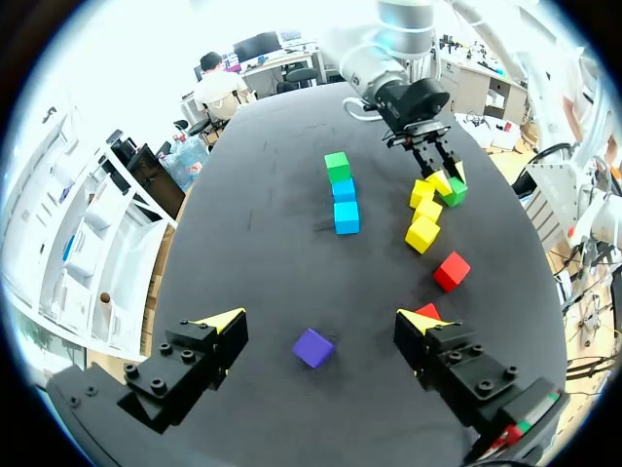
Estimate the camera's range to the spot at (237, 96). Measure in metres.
It's about 1.579 metres away.
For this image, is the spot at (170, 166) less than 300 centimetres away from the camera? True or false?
true
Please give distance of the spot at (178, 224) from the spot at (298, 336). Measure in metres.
That's roughly 0.338 metres.
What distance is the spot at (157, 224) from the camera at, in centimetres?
Roughly 140.3 centimetres from the viewpoint.
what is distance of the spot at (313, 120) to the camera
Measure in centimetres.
Maybe 47.3 centimetres.
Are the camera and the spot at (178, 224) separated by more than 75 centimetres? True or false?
false
